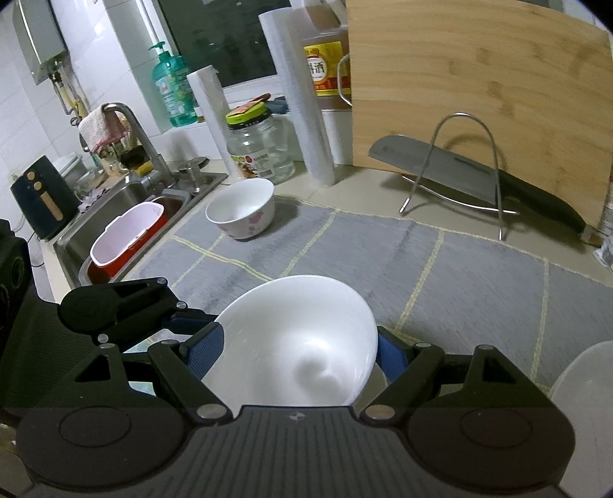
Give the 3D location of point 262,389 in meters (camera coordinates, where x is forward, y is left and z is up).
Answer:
(0.162, 0.021, -0.079)

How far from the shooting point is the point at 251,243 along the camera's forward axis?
0.41 meters

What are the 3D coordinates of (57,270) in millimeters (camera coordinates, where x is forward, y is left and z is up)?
(597, 679, -24)

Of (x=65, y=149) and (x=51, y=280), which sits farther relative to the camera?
(x=65, y=149)

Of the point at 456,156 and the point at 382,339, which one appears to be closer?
the point at 382,339

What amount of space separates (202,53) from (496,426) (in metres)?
0.91

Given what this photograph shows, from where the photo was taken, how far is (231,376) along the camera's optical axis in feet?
0.52

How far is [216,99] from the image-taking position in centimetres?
47.1

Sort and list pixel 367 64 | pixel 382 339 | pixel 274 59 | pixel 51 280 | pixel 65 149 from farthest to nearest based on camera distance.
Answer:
1. pixel 65 149
2. pixel 51 280
3. pixel 274 59
4. pixel 367 64
5. pixel 382 339

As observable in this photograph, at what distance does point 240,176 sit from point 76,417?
587 millimetres

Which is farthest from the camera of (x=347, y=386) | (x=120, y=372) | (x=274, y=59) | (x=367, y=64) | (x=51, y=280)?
(x=51, y=280)

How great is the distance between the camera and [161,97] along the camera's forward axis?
2.282 feet

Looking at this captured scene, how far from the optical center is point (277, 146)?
47.0cm

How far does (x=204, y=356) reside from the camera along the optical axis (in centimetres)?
11.0

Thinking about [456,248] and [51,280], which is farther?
[51,280]

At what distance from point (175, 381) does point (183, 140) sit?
82.8cm

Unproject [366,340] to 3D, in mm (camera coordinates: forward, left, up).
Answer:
(132, -34, -38)

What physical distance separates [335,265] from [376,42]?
0.971ft

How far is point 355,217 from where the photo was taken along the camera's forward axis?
1.284 feet

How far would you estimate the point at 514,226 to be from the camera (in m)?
0.30

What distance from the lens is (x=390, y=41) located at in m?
0.26

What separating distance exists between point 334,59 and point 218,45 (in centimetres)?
43.6

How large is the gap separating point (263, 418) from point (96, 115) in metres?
0.79
